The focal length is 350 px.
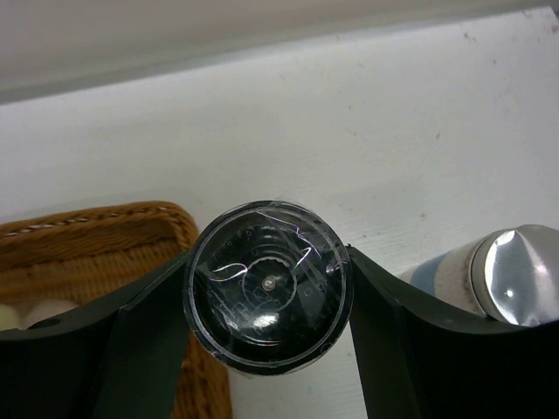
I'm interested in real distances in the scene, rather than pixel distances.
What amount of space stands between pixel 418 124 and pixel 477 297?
9.30 inches

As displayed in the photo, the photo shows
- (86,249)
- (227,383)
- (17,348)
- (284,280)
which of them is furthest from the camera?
(86,249)

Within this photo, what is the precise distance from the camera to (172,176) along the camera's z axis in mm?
350

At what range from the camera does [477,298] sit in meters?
0.17

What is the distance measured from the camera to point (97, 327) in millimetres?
70

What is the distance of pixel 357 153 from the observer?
1.159ft

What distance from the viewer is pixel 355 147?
1.166 feet

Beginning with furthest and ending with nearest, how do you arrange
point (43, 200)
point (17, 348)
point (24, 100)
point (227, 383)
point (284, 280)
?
1. point (24, 100)
2. point (43, 200)
3. point (227, 383)
4. point (284, 280)
5. point (17, 348)

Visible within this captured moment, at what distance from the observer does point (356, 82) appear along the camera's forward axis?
37.9cm

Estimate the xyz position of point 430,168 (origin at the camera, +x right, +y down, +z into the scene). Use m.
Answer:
(0.151, -0.044, 0.346)

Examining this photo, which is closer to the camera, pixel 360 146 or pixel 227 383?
pixel 227 383

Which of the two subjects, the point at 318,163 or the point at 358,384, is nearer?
the point at 358,384

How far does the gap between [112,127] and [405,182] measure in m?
0.32

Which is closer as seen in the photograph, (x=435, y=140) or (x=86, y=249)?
(x=86, y=249)

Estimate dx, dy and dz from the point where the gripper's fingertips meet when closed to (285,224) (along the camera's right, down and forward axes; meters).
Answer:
(0.007, -0.014, -0.011)

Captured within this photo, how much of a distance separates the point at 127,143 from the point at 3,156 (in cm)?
13.4

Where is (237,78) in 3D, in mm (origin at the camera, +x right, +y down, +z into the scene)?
(-49, -151, 384)

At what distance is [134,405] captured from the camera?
3.31 inches

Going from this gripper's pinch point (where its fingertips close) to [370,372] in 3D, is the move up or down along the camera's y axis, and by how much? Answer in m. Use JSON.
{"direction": "down", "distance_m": 0.029}

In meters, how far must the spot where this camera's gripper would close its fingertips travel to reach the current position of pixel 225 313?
0.03

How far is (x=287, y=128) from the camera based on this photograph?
363mm

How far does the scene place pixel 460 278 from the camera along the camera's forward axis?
189 mm

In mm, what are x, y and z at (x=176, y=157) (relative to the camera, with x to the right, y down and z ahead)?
(-108, -57, 357)

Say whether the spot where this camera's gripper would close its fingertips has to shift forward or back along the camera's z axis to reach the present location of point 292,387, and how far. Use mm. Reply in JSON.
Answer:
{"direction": "forward", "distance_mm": 140}

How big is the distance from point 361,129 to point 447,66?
0.431 ft

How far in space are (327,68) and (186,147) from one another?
180 mm

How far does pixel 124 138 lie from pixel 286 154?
0.574ft
